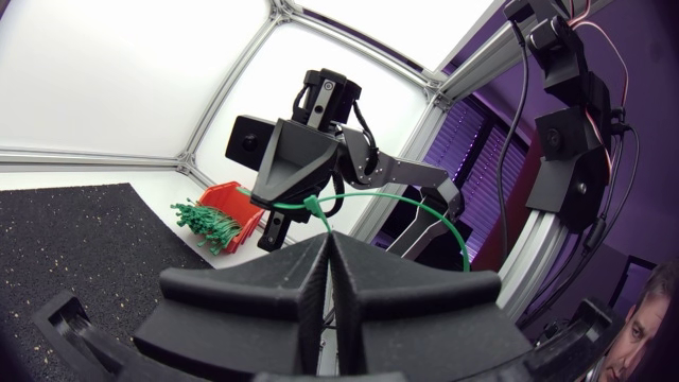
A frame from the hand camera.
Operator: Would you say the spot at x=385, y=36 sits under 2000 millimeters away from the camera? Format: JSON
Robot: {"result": true}
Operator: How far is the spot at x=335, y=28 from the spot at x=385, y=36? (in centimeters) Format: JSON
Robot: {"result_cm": 21.9}
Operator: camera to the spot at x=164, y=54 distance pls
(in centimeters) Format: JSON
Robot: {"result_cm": 50.5}
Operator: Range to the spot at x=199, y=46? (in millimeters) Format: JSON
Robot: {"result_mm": 613}
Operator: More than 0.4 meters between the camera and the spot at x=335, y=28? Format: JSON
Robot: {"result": true}
